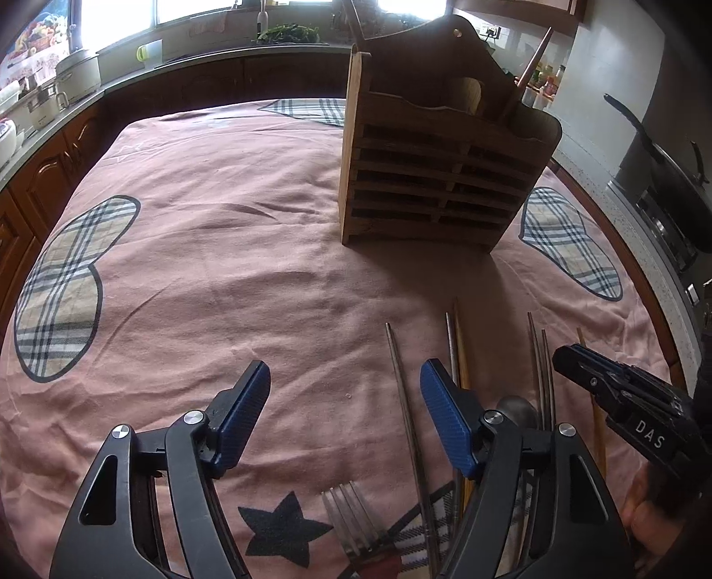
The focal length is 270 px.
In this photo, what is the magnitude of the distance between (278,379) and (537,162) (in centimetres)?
22.5

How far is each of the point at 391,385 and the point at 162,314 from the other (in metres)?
0.151

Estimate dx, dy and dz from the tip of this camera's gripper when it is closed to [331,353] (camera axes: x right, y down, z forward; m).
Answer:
(-0.006, 0.000, 0.026)

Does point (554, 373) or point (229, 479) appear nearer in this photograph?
point (229, 479)

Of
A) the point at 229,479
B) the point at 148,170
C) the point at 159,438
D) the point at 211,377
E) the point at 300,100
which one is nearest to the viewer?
the point at 159,438

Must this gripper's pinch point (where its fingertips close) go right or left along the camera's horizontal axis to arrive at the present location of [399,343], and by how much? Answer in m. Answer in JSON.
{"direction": "right", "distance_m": 0.035}

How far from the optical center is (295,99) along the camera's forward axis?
1.297 feet

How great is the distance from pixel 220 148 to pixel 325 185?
15.7 centimetres

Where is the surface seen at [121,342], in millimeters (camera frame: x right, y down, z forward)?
(-146, 33, 136)

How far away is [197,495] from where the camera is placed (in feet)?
0.146

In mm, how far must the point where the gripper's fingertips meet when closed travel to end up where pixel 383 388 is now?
35

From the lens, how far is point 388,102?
0.393 feet

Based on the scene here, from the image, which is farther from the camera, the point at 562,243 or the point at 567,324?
the point at 562,243

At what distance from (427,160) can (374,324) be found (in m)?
0.109

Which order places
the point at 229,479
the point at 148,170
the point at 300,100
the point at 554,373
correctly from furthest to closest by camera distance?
the point at 300,100
the point at 148,170
the point at 554,373
the point at 229,479

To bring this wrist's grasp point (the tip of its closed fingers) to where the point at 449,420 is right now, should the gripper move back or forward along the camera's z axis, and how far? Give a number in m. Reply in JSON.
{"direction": "back", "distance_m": 0.049}

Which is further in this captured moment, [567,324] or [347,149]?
[567,324]

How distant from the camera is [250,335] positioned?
0.510 feet

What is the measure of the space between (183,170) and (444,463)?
0.352m

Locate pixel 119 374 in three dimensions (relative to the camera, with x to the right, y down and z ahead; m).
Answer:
(-0.139, 0.051, 0.124)

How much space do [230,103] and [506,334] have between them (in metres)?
1.313

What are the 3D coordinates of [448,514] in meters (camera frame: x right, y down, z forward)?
(0.058, 0.122, 0.105)

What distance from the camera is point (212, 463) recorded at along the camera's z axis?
6.1cm

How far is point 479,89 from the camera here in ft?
0.365

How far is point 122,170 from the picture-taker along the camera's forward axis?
0.249 meters

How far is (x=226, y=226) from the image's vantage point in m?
0.203

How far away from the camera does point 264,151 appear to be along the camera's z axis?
27.6 cm
